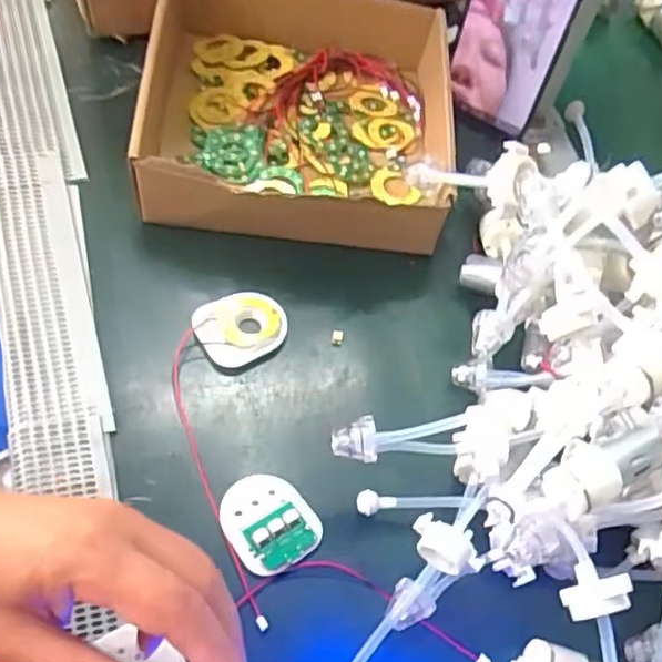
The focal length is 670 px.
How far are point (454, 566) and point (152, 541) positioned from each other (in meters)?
0.180

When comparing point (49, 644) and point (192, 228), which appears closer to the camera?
point (49, 644)

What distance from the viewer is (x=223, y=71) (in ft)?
1.903

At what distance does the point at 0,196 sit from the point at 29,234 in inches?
1.50

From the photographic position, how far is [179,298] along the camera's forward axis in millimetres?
486

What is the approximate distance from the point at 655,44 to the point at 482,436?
55.1cm

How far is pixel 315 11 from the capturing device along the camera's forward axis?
0.592 m

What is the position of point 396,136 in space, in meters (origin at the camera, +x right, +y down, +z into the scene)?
(0.051, -0.139, 0.573)

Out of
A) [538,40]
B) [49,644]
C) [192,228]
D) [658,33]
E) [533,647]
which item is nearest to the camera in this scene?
[49,644]

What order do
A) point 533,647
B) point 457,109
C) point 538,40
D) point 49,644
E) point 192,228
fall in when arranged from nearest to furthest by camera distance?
point 49,644
point 533,647
point 192,228
point 538,40
point 457,109

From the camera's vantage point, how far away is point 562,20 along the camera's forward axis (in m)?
0.535

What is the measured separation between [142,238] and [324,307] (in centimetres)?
13.8

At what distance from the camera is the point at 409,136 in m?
0.577

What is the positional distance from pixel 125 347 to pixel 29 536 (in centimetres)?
25.9

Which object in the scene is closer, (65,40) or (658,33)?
(65,40)

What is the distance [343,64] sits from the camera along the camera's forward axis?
60.4cm

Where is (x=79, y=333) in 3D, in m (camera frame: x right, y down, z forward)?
(-0.159, 0.007, 0.432)

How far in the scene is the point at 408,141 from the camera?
0.574 metres

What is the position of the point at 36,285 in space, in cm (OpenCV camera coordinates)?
(-19.1, -2.3, 45.1)

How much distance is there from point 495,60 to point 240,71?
19.5 cm

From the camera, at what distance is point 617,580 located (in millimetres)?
294

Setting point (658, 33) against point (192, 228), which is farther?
point (658, 33)

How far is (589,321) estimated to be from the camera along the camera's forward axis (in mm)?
376
